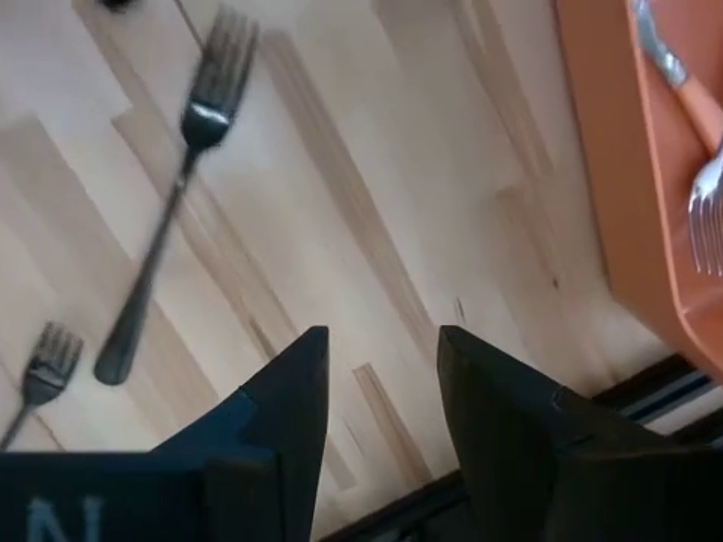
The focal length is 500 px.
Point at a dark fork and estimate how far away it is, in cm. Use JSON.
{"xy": [57, 348], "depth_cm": 26.9}
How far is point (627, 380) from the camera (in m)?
0.31
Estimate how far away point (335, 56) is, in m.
0.25
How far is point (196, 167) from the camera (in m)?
0.26
